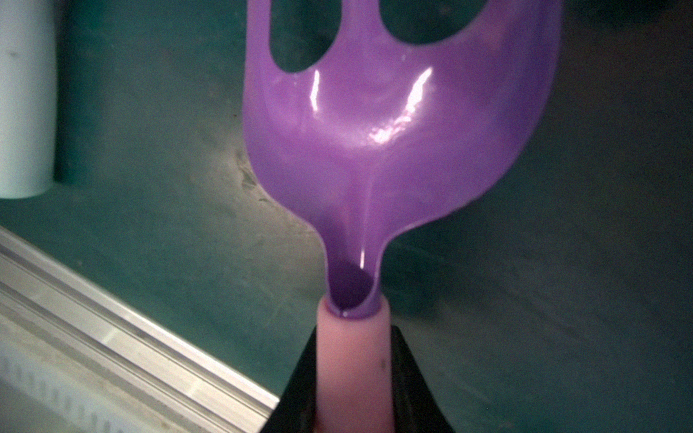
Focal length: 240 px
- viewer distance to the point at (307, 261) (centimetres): 11.3
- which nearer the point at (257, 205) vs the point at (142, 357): point at (257, 205)
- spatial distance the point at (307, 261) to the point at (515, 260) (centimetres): 8.6
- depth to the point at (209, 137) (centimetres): 10.3
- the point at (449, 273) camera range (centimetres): 10.3
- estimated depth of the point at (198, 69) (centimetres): 9.6
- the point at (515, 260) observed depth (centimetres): 9.8
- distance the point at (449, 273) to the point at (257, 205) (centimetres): 8.8
